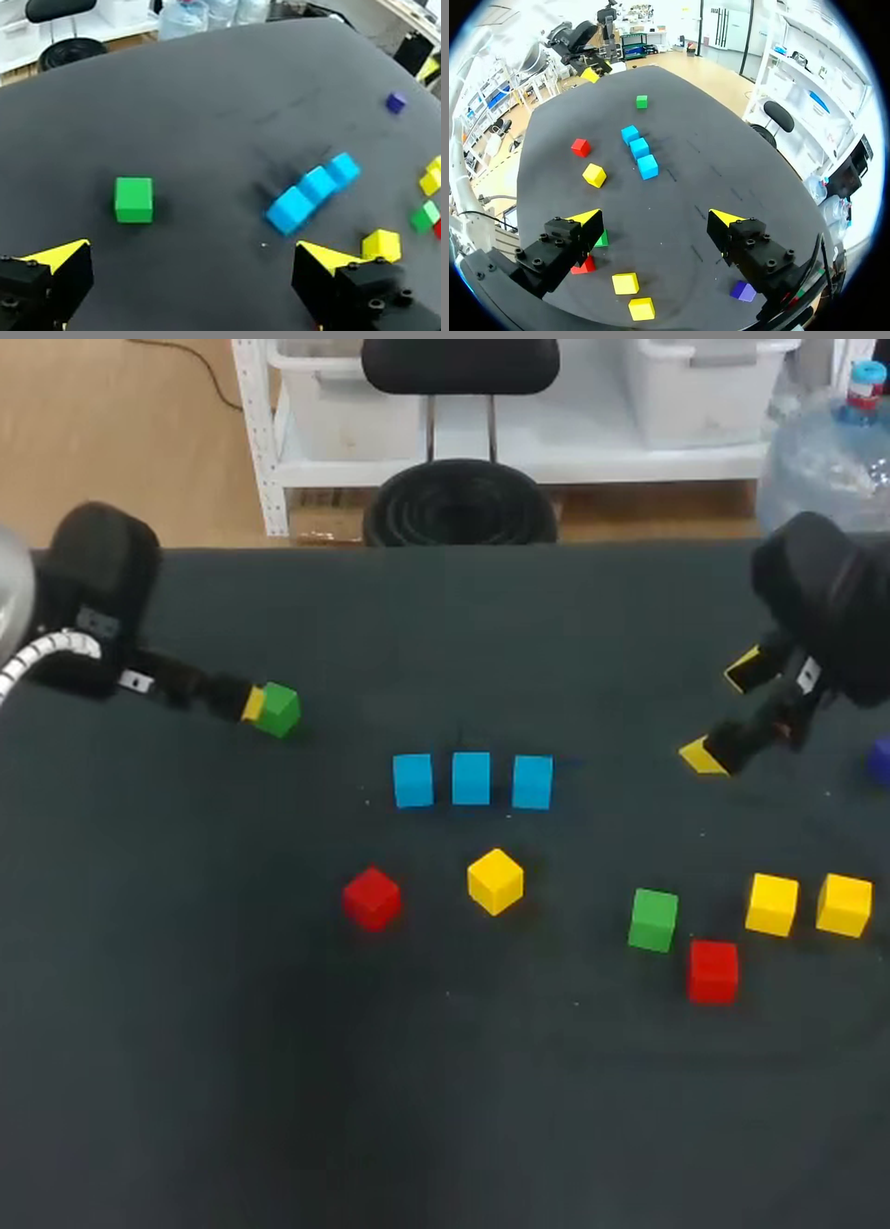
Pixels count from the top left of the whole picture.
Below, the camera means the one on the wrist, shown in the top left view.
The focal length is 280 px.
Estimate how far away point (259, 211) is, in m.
0.268
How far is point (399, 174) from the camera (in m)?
0.335
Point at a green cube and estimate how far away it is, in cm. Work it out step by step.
Pixel: (133, 198)
Endpoints: (113, 200), (153, 200)
Span in pixels = 153 - 113 = 40 px
Real span ~ 3.3 cm
Depth = focal length * real span / span in pixels = 280 * 3.3 / 40 = 23.1 cm
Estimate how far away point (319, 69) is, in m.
0.477
